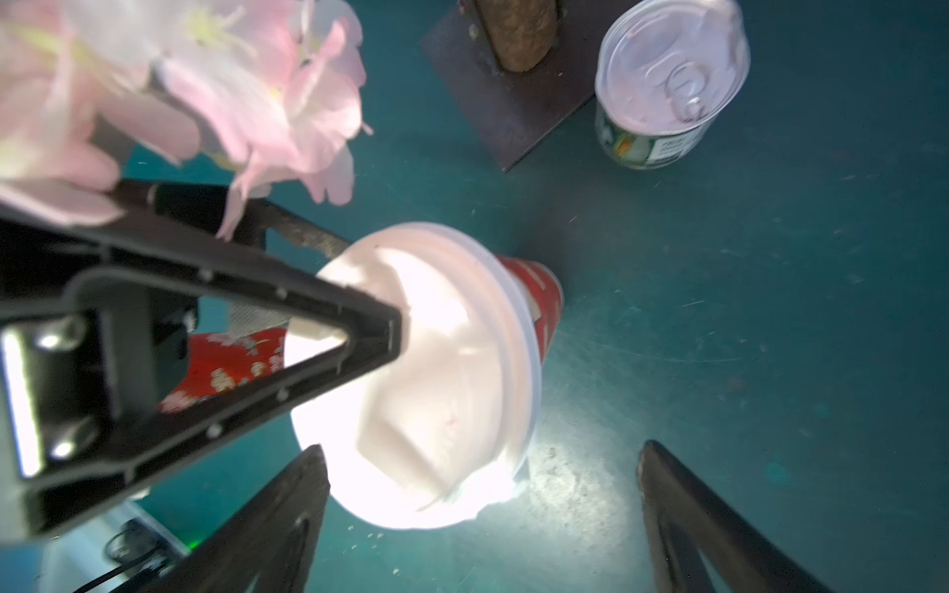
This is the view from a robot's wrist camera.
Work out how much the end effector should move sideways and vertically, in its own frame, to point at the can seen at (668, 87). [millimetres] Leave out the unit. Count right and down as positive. +106, -98
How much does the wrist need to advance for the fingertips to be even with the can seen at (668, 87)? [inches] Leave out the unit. 5.8
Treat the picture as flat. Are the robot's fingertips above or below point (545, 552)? above
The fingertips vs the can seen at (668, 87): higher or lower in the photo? lower
